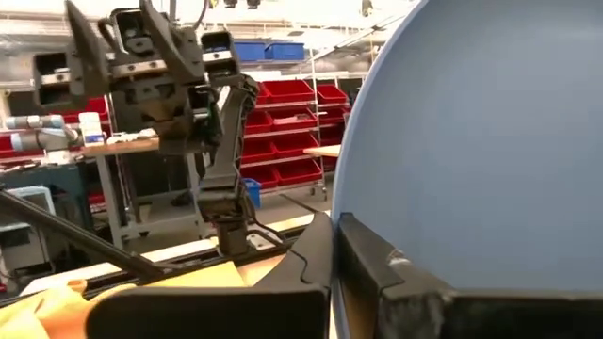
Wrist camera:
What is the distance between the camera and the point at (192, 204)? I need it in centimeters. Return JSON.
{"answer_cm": 265.2}

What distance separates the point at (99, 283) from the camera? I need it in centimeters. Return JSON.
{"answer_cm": 49.5}

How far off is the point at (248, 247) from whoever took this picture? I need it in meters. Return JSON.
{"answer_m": 0.560}

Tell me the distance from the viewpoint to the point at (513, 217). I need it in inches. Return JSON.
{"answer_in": 5.1}

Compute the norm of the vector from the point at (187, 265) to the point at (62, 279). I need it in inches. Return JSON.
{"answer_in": 9.8}

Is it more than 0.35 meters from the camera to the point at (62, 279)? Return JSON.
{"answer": true}

